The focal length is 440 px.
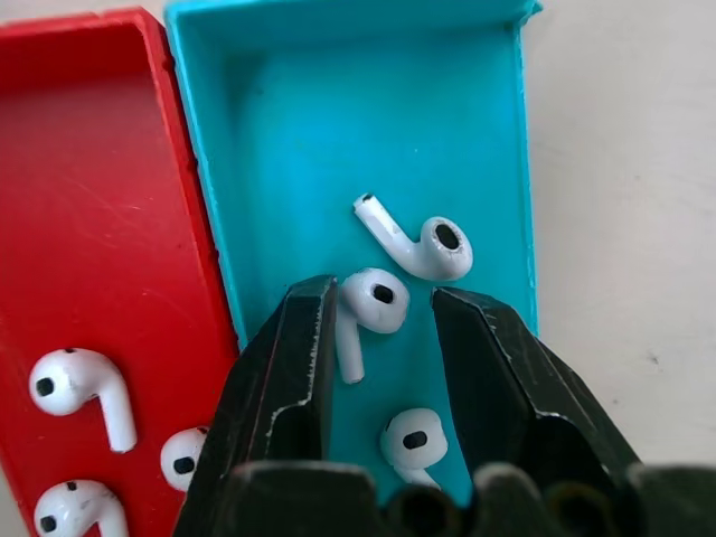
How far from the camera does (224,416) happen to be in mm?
60

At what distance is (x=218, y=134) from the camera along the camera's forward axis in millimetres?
90

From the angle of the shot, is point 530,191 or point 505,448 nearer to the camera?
point 505,448

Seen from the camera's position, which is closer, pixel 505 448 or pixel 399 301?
pixel 505 448

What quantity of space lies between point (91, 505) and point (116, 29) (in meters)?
0.113

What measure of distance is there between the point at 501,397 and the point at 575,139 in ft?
0.243

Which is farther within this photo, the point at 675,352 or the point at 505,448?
the point at 675,352

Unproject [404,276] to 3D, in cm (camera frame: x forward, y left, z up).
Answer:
(10.9, -1.3, -0.2)

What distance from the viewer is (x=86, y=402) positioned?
11.3 centimetres

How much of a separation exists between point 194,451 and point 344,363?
43 millimetres

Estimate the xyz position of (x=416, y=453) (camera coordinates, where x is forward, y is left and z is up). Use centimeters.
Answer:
(10.8, -1.6, -4.5)

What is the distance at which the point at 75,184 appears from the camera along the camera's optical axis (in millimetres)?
103

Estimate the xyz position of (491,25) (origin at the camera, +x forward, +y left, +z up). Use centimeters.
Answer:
(9.8, -3.2, 5.4)

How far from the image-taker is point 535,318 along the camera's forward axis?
11.4 cm

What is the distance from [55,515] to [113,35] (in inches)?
4.43

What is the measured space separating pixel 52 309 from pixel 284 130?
7.3 cm

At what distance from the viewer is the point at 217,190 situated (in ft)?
0.283

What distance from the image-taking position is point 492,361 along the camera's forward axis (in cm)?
6.9

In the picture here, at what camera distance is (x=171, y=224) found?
4.15 inches

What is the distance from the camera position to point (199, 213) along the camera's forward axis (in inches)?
3.51

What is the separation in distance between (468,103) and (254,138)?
0.050 m
